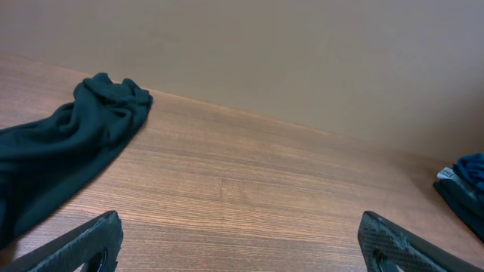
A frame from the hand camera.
| the black garment at x=57, y=149 side relative to gripper (left/right) | Left. |
| axial distance tip to the black garment at x=57, y=149 | 16.9 cm. |
